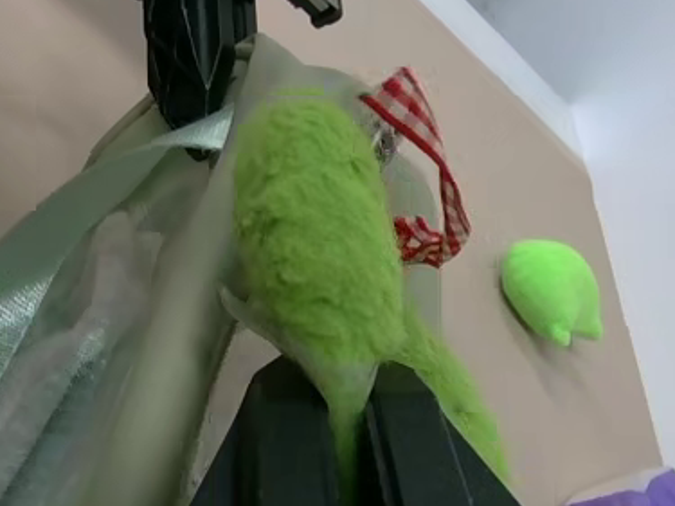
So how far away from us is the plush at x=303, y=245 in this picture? 8.5 cm
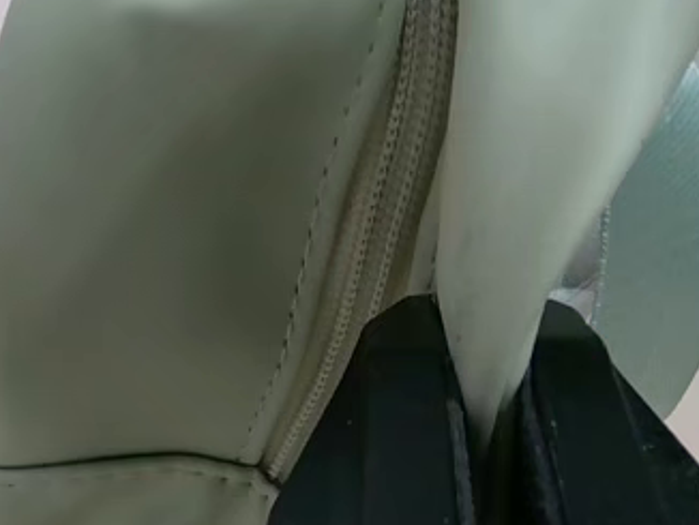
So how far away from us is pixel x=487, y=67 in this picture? 8.2 cm
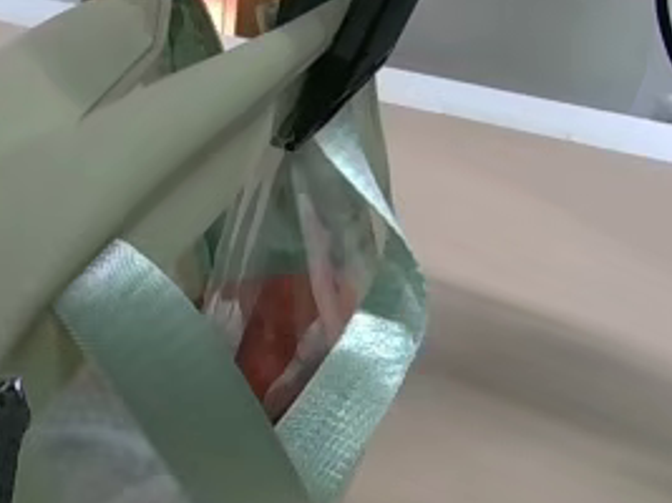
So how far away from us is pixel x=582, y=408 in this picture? 43.0 cm
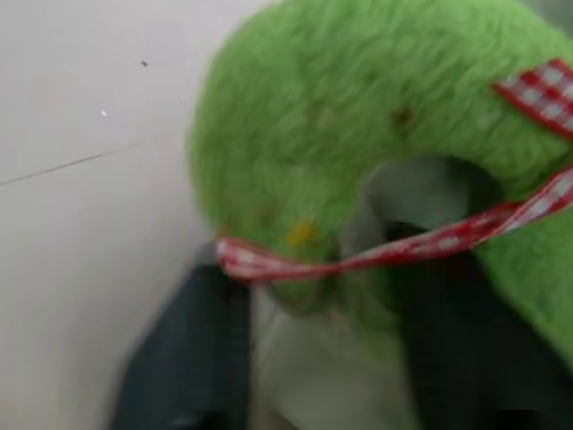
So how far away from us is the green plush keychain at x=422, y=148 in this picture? 8.4 cm
